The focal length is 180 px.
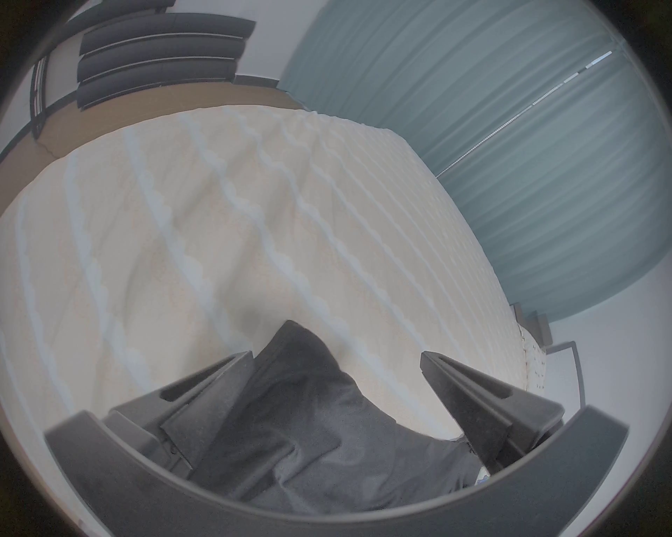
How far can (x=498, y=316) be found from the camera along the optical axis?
23.13 inches

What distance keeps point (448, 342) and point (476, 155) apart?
1.26m

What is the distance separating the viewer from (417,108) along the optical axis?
89.7cm

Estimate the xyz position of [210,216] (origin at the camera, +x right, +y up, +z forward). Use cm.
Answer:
(-11.1, 4.6, 14.0)

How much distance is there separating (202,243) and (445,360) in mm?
182

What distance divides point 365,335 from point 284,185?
0.20 m

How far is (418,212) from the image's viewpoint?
0.42m

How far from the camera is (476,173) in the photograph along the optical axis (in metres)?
0.93

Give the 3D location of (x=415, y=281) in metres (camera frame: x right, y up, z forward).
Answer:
(0.130, -0.021, 0.281)

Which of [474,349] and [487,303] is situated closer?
[474,349]

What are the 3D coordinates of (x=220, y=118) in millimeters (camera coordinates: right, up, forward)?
(-164, 215, 185)

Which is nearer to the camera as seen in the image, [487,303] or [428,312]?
[428,312]

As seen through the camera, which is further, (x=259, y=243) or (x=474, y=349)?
(x=474, y=349)

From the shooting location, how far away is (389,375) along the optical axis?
18.0cm

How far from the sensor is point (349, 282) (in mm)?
202

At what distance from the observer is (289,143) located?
244mm

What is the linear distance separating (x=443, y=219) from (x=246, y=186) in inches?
23.48

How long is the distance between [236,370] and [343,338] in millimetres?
113

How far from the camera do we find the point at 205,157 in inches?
6.09

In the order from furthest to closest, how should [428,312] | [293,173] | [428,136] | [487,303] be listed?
[428,136] > [487,303] > [428,312] > [293,173]

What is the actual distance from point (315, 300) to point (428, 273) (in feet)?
0.80

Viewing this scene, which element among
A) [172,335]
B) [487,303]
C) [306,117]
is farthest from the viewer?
[487,303]

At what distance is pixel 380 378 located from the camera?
173mm
